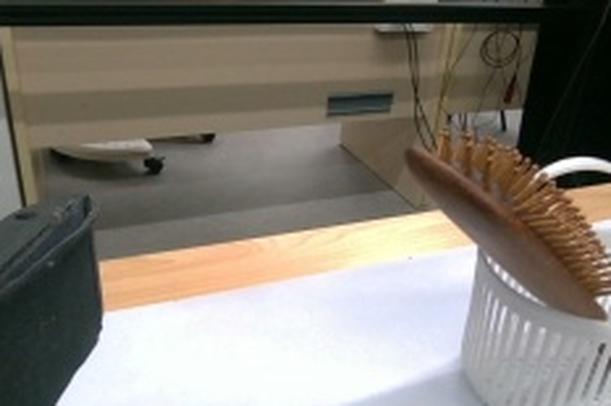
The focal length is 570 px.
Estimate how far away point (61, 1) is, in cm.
97.8
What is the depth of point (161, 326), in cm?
39.0
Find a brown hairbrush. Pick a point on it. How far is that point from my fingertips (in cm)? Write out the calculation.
Where the fingertips would meet: at (350, 219), depth ≈ 11.4 cm
Brown hairbrush: at (483, 184), depth ≈ 25.1 cm
Ahead = object depth - fingertip depth = 25.1 - 11.4 = 13.7 cm
Right of the fingertips ≈ 7.0 cm
Down from the fingertips ≈ -0.6 cm
Distance = √(ahead² + right² + down²) = √(13.7² + 7.0² + (-0.6)²) = 15.4 cm
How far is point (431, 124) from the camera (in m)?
1.768
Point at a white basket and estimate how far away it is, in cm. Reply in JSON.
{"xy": [562, 370], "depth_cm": 29.7}
